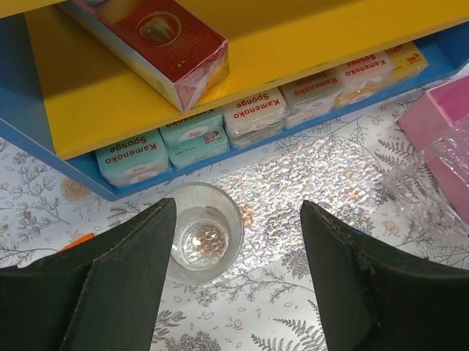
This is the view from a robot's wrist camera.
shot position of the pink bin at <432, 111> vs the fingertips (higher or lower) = higher
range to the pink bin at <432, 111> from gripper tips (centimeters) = 31.1
